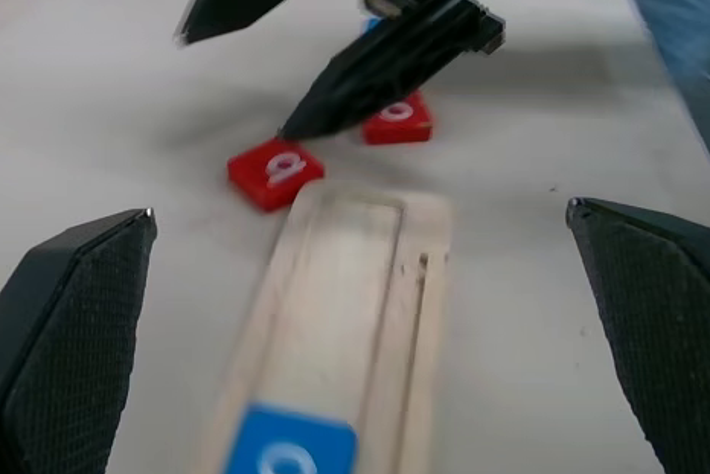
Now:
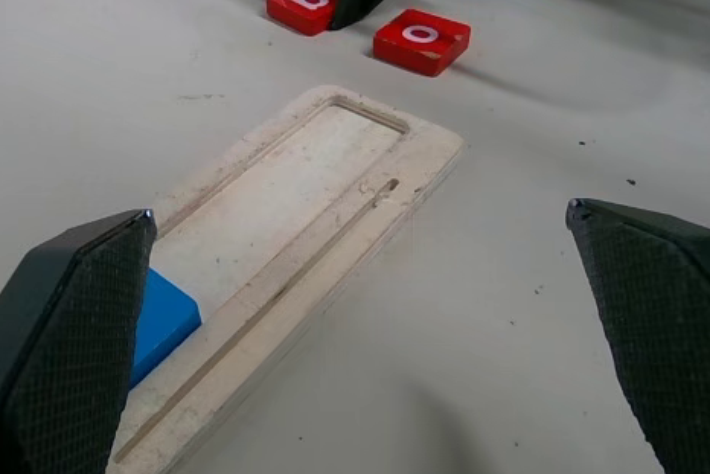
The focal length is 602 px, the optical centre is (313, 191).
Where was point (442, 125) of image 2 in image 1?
[432, 194]
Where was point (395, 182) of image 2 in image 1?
[425, 256]
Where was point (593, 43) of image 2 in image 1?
[511, 87]
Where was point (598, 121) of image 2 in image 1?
[547, 160]
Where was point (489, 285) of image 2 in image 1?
[538, 333]
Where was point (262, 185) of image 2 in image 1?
[312, 293]
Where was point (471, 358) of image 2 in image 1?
[555, 401]
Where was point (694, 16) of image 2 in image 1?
[572, 45]
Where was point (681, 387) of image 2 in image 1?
on the gripper
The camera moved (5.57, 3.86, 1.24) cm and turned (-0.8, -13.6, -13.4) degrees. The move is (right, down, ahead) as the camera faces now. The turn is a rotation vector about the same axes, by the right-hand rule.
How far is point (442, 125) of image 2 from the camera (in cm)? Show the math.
In image 1: (432, 194)
Lens distortion: small
Corrected for the turn = (432, 194) rotated by (0.8, 13.6, 13.4) degrees = (586, 233)
Parallax in x = 586 - 442 = 144 px
Pixels from centre = 586 - 313 = 273 px
Depth = (focal length × move right - pixels from centre × move ahead) / parallax = (602 × 5.57 - 273 × 1.24) / 144 = (3353.14 - 338.52) / 144 = 3014.62 / 144 = 20.9 cm
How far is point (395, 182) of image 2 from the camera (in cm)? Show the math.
In image 1: (425, 256)
Lens distortion: small
Corrected for the turn = (425, 256) rotated by (0.8, 13.6, 13.4) degrees = (562, 295)
Parallax in x = 562 - 395 = 167 px
Pixels from centre = 562 - 313 = 249 px
Depth = (focal length × move right - pixels from centre × move ahead) / parallax = (602 × 5.57 - 249 × 1.24) / 167 = (3353.14 - 308.76) / 167 = 3044.38 / 167 = 18.2 cm
